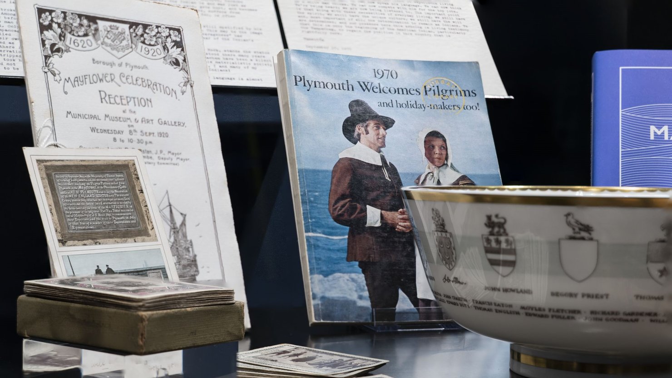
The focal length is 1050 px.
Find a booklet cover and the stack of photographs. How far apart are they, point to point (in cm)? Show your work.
Booklet cover: at (372, 169), depth: about 83.3 cm
Stack of photographs: at (128, 292), depth: about 63.7 cm
Difference across the image: about 17.3 cm
Depth difference = 83.3 - 63.7 = 19.6 cm
Distance = sqrt(difference across the image^2 + depth difference^2) = sqrt(17.3^2 + 19.6^2) = 26.1 cm
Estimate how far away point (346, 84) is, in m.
0.862
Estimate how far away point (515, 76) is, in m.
1.119
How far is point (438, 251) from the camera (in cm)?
65.4
